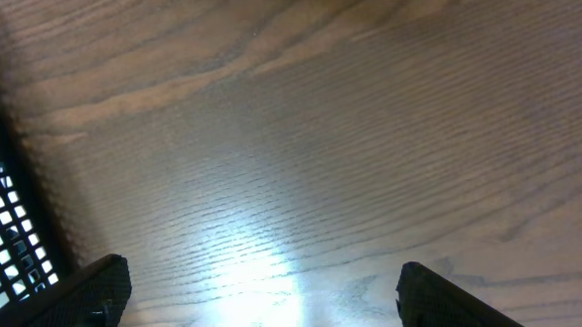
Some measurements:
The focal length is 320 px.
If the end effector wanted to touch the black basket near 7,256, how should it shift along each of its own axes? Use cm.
Using the gripper's own axes, the move from the fingertips to the black basket near 7,256 is 17.9cm left, 8.1cm down and 10.4cm forward.
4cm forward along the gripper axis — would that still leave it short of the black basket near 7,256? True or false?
True.
